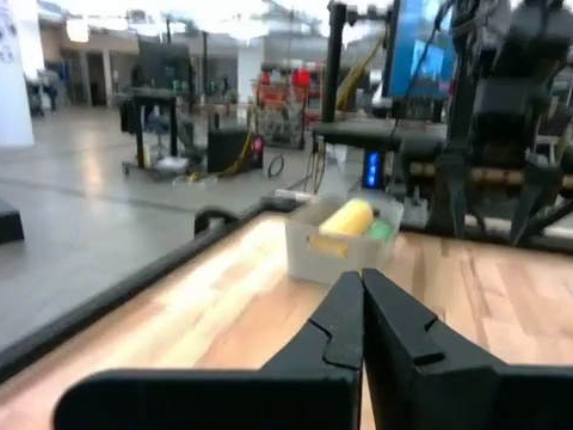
Is the spot at (392, 59) farther from the camera than the spot at (388, 302), or is it the other way around?
A. the spot at (388, 302)
B. the spot at (392, 59)
B
Give me the range from the camera to the spot at (469, 194).
A. 240.9 centimetres
B. 69.9 centimetres
C. 37.6 centimetres
D. 129.7 centimetres
C
Quick one: the spot at (236, 92) or the spot at (49, 134), which is farther out from the camera?
A. the spot at (49, 134)
B. the spot at (236, 92)
A
Tell me the distance from the camera to the spot at (262, 127).
A. 916.5 centimetres
B. 528.8 centimetres
B
Camera distance of the spot at (296, 308)?
A. 28.3 centimetres
B. 76.4 centimetres
C. 125.5 centimetres
D. 46.5 centimetres
D
If I drew a straight line from the spot at (388, 302) to the spot at (392, 59), how long would it be?
A. 174.8 centimetres
B. 111.6 centimetres
B
